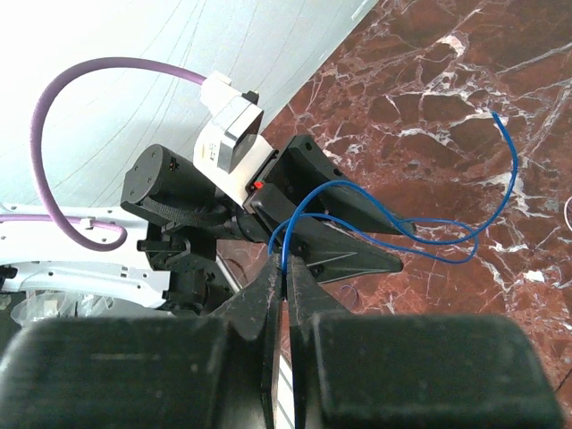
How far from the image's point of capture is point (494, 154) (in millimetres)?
495

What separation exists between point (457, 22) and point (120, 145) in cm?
67.3

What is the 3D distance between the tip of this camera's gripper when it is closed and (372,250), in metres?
0.13

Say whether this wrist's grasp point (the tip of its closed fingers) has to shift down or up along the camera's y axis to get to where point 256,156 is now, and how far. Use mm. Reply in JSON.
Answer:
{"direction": "up", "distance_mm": 65}

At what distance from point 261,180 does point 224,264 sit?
45.4cm

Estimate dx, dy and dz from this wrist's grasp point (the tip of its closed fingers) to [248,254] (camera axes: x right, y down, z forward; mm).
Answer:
(-69, 52, 519)

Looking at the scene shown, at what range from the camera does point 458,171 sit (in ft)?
1.68

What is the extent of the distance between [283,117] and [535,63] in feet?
1.50

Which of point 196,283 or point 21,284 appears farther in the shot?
point 196,283

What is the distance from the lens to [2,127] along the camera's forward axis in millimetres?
579

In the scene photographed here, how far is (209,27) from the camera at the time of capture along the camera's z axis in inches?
25.81

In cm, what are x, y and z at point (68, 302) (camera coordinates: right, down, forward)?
(-58.5, 22.7, 92.4)

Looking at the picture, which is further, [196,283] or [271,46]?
[271,46]

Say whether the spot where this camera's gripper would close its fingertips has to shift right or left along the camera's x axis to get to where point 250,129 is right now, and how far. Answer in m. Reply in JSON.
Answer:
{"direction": "left", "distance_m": 0.020}

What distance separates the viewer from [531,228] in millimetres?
435

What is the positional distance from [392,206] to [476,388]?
0.54 metres

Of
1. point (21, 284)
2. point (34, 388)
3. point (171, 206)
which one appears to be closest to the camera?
point (34, 388)

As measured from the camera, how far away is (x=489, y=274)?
0.44 meters

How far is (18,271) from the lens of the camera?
0.41 m

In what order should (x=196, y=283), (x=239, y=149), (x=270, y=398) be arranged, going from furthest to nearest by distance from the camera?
(x=196, y=283)
(x=239, y=149)
(x=270, y=398)

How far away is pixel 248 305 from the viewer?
3.45 inches

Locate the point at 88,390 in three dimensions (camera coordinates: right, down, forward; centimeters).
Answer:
(-1.7, 1.5, 2.9)

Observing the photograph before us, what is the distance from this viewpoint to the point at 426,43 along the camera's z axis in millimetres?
636

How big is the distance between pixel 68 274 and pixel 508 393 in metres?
0.51

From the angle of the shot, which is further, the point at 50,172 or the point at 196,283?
the point at 50,172

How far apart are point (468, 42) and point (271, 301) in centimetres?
66.8

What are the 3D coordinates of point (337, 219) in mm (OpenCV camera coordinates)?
(43, 2, 307)
